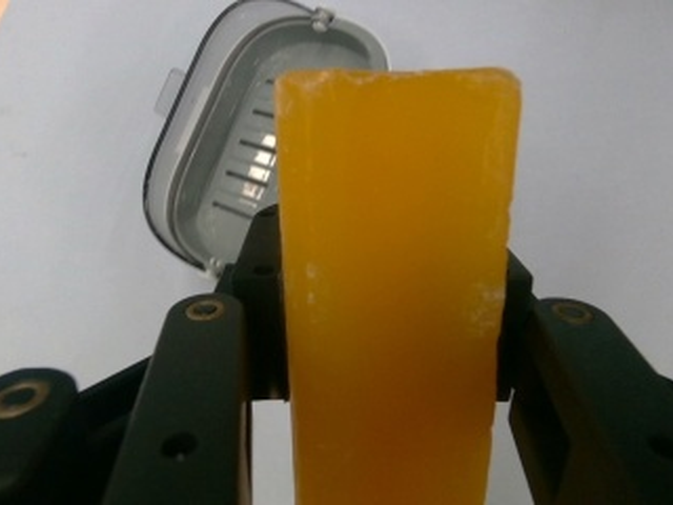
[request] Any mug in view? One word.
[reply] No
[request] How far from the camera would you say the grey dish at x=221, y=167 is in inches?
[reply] 8.7 inches
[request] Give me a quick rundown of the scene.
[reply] A dark gripper has its two jaws on either side of an orange, slightly translucent bar that looks like soap. Behind it, a grey slotted dish with a clear rim or lid sits on a plain white surface.
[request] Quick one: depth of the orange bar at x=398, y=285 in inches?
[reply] 2.9 inches
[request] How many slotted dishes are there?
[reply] Just one
